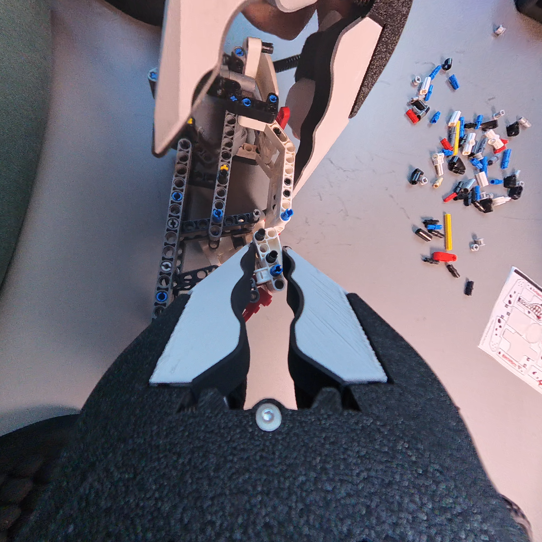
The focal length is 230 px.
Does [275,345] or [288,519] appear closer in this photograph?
[288,519]

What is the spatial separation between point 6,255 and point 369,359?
23.0 centimetres

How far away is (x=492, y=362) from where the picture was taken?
252 mm

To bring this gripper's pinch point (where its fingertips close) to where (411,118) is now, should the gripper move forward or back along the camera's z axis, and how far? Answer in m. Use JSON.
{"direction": "forward", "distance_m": 0.091}

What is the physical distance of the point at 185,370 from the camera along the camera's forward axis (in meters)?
0.066

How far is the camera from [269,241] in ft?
0.456

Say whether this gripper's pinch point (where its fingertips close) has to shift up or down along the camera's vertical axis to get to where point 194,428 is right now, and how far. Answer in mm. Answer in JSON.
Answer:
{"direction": "down", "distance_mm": 49}

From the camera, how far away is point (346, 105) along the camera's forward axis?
135mm

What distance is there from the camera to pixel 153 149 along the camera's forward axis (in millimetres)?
117

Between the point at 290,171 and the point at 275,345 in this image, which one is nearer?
the point at 290,171

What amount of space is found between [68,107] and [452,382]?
0.427 m

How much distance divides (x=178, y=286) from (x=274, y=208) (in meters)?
0.078

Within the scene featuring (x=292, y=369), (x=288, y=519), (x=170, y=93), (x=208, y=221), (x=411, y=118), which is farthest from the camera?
(x=411, y=118)

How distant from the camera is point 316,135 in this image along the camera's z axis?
0.139 metres

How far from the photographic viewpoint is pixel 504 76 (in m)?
0.281

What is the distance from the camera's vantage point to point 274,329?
0.658ft

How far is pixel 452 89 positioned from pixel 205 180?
0.314 metres

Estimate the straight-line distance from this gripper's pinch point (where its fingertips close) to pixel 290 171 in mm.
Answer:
53

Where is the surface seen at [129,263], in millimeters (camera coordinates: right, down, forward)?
(-111, -6, 178)

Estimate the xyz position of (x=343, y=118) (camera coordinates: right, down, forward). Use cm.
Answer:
(4.5, -9.3, 13.9)

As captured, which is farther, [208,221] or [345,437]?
[208,221]

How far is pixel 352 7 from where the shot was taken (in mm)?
116

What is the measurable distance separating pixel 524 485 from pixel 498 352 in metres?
0.150

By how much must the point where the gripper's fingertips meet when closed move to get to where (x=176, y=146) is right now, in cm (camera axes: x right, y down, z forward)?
(-6.5, -7.0, 0.2)

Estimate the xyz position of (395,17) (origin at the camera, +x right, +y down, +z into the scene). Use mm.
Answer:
(64, -130, 117)

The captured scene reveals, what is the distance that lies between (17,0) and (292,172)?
0.205 metres

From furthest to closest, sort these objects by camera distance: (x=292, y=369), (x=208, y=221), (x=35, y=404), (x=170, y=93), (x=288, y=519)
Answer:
1. (x=35, y=404)
2. (x=208, y=221)
3. (x=170, y=93)
4. (x=292, y=369)
5. (x=288, y=519)
